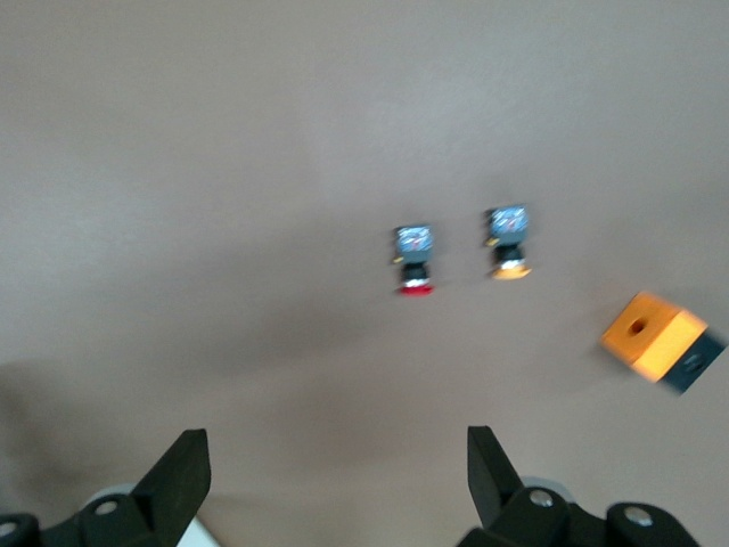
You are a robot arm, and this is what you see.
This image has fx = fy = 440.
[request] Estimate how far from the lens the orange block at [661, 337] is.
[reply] 44.9 centimeters
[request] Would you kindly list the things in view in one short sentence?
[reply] There are two small blue parts, one with a red end and one with a yellow end, an orange and dark block, and black gripper fingers over a grey surface.
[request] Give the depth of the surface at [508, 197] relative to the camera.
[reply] 49.1 centimeters
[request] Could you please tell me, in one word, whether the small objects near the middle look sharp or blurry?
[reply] Blurry
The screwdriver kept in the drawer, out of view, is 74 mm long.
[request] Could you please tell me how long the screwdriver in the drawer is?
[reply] It's 74 mm long.
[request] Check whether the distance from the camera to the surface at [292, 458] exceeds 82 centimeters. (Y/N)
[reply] N
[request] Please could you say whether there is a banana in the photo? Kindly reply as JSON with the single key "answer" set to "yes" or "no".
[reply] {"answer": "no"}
